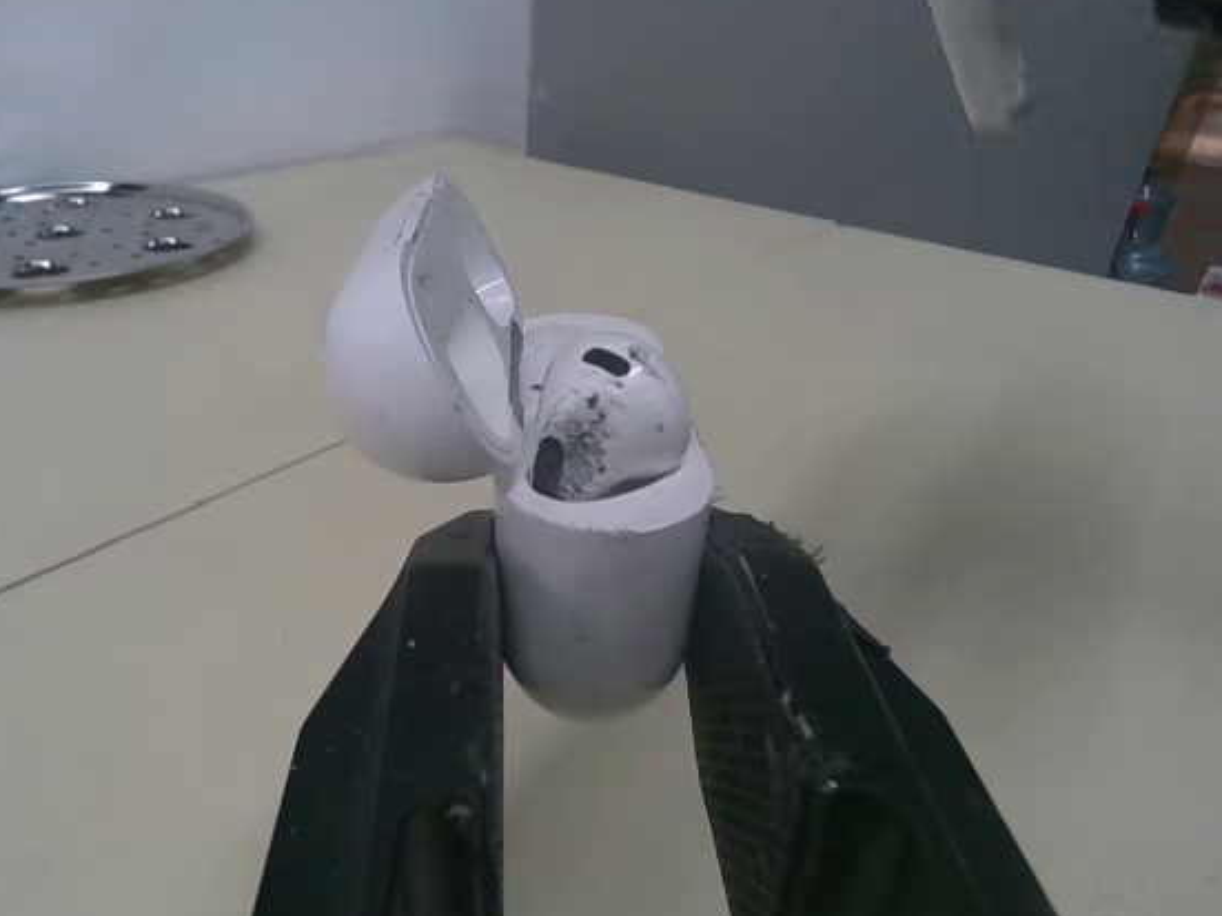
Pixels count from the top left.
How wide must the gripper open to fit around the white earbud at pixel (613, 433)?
14 mm or so.
